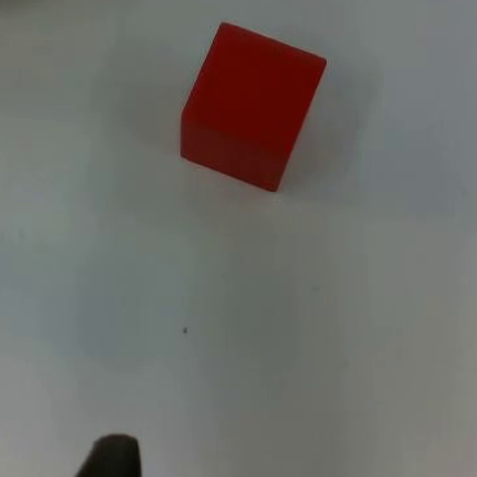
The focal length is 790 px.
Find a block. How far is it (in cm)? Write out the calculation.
Location: (257, 84)
Edge pixels: (221, 171), (273, 40)
Apparent size = √((273 - 221)² + (171 - 40)²) = 141 px
True size ≈ 6.2 cm
Distance from the camera = focal length × true size / apparent size = 790 × 6.2 / 141 = 34.7 cm
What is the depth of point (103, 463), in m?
0.104
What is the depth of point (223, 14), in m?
0.391
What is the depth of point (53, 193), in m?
0.368
